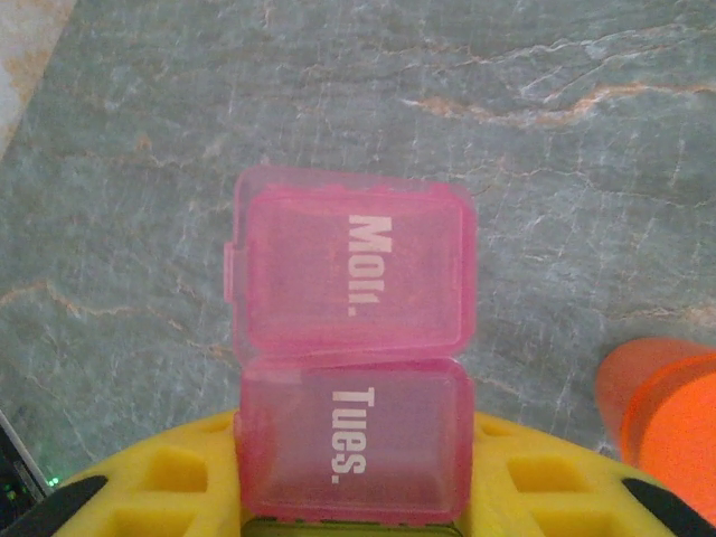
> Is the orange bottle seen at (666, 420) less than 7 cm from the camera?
No.
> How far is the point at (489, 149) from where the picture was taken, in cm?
23.5 cm.
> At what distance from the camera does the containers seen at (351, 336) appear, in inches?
2.9 in.
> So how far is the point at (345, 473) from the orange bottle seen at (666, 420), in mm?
81 mm.
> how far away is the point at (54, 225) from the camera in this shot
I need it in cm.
38.1 cm.
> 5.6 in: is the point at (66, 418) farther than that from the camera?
Yes.
